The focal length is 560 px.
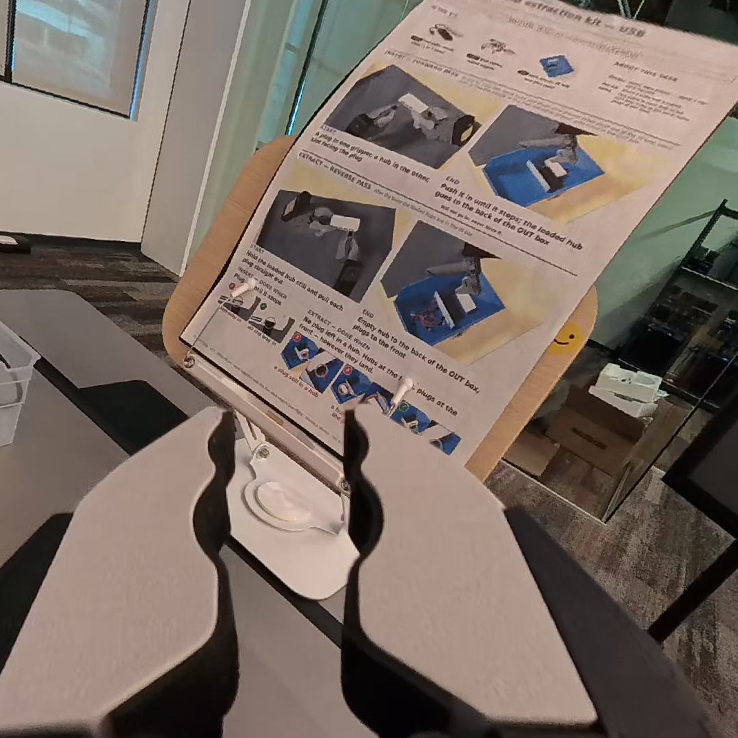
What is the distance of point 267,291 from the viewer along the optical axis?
0.501 metres

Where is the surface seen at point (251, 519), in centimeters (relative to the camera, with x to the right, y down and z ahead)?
(-12.2, 15.6, 53.9)

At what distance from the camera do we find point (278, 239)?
50.9cm

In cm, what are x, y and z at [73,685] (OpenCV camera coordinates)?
(-3.5, 3.8, 5.8)

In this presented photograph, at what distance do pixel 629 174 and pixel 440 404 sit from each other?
0.207m

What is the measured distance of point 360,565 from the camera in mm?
82

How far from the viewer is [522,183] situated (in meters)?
0.457

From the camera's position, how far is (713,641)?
2127 mm

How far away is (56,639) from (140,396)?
0.653 metres

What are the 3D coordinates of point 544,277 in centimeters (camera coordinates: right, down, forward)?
(12.0, -6.0, 42.7)

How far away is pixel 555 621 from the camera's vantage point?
0.246 ft

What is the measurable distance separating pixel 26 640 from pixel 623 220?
445 mm

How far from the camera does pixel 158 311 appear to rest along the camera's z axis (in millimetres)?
2862

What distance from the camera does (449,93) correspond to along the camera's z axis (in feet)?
1.678

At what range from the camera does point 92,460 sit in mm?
523
